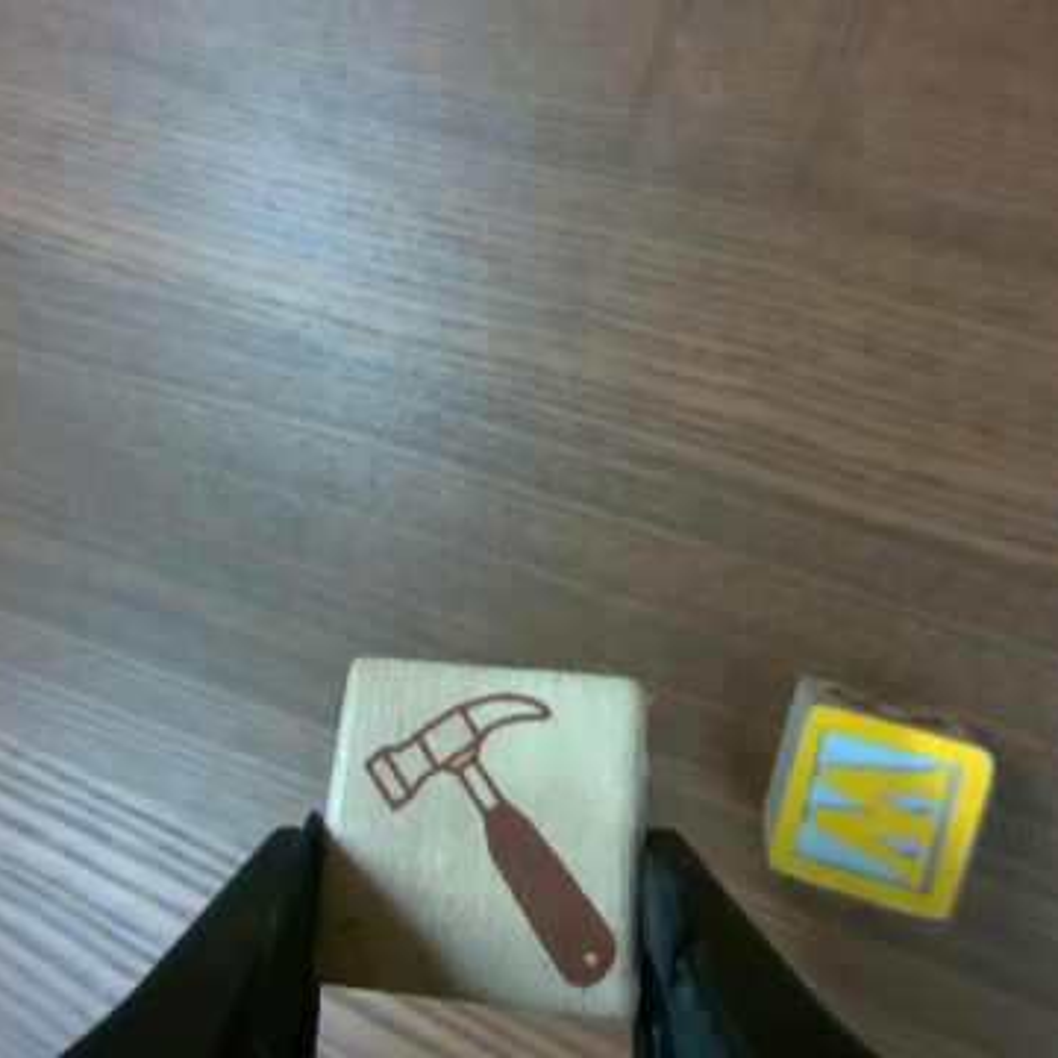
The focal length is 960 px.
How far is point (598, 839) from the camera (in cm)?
8.7
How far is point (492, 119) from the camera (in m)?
0.208
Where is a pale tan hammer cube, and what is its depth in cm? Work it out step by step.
Pixel: (483, 818)
Edge pixels: (475, 1000), (499, 669)
Size in pixels = √((499 − 475)² + (1000 − 669)²) = 332 px
True size ≈ 3.0 cm
Depth = focal length × true size ÷ size in pixels = 960 × 3.0 ÷ 332 = 8.7 cm
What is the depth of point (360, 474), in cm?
21.6
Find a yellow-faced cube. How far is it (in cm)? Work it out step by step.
Pixel: (883, 783)
Edge pixels: (844, 890), (900, 723)
Size in pixels = √((900 − 844)² + (890 − 723)²) = 176 px
True size ≈ 3.0 cm
Depth = focal length × true size ÷ size in pixels = 960 × 3.0 ÷ 176 = 16.4 cm
